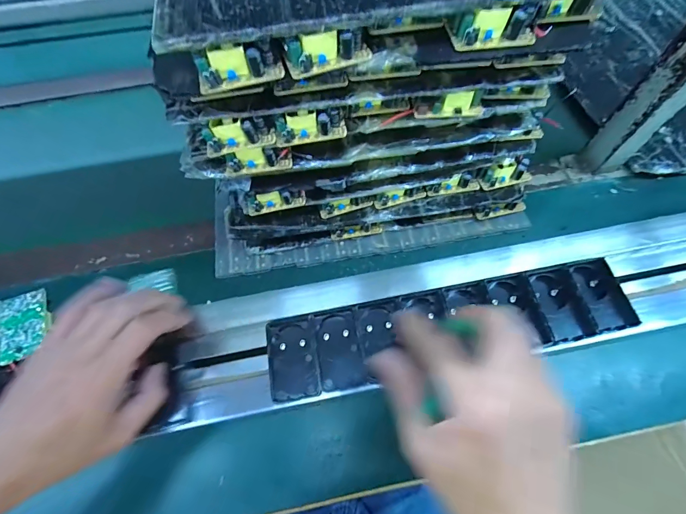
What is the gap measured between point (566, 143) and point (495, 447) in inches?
18.24

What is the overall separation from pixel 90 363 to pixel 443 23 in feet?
1.251

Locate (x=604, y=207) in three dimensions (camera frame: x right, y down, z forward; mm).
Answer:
(353, -67, 458)

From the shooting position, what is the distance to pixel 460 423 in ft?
0.660

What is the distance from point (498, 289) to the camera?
34.8cm

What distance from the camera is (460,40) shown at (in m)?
0.263

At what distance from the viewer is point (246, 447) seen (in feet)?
1.495

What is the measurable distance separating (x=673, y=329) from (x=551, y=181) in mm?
221

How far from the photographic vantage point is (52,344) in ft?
0.836

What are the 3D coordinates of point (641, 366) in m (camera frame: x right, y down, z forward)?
(0.319, 0.117, 0.362)

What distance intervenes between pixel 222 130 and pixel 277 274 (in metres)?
0.190

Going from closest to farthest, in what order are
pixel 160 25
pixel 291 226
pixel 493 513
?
pixel 493 513
pixel 160 25
pixel 291 226

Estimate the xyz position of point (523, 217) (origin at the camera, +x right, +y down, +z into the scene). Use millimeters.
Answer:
(230, -50, 431)

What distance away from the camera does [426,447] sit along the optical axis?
21.6 centimetres

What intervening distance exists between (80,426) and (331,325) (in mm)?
205

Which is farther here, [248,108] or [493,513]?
[248,108]

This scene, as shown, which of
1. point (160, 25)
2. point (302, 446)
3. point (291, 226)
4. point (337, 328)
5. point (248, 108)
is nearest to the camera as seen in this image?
point (160, 25)

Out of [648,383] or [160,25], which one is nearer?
[160,25]

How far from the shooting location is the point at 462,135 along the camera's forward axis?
0.342 m

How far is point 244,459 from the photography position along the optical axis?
45.3 cm

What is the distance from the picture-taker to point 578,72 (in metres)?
0.548

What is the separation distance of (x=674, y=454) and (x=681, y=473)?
18 millimetres

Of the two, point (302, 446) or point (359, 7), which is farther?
point (302, 446)
